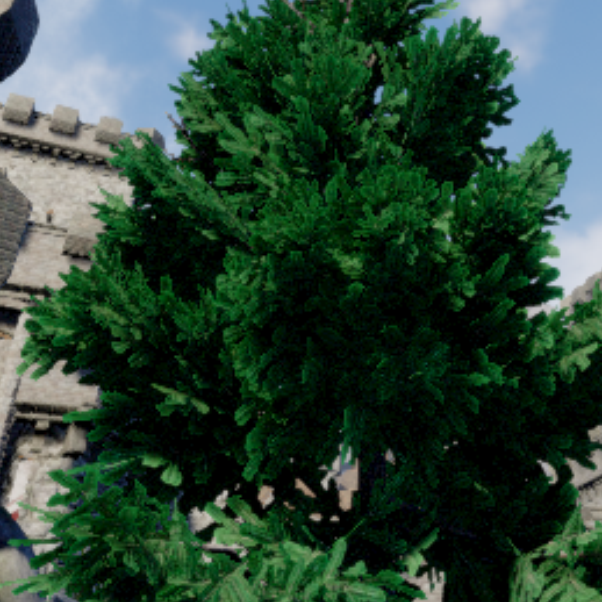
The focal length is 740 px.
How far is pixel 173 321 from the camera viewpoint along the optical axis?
387 cm

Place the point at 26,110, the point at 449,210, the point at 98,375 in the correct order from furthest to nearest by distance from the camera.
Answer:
1. the point at 26,110
2. the point at 449,210
3. the point at 98,375

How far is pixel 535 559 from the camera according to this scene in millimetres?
3880

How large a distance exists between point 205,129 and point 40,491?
70.9ft

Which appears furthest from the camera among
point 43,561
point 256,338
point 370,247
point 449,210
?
point 449,210

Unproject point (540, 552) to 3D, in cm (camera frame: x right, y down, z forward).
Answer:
(124, 123, 387)

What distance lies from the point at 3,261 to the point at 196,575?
28.5 feet

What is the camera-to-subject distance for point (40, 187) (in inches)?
1874

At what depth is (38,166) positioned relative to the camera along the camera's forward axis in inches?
1896

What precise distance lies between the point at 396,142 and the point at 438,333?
7.82ft

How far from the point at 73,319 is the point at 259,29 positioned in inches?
91.6

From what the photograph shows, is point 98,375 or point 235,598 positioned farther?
point 98,375

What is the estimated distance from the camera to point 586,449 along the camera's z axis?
4355 millimetres

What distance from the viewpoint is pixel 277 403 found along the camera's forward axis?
3942 mm

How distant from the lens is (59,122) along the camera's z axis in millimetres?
48804

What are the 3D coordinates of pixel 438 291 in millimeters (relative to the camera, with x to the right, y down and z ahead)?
(637, -55, 3370)

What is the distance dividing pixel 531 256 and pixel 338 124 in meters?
1.53

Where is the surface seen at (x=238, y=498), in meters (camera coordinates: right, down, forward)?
(-0.23, 0.88, 3.89)

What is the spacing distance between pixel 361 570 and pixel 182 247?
2.58 metres

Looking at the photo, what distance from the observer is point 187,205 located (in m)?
4.81

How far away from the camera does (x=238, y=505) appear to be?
12.7 ft

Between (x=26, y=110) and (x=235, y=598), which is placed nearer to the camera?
(x=235, y=598)
